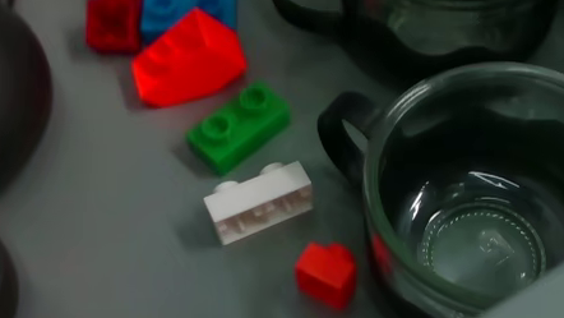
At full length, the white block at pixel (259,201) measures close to 32 millimeters.
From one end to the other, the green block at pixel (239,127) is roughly 32 millimeters.
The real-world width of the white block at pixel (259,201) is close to 17 millimeters.
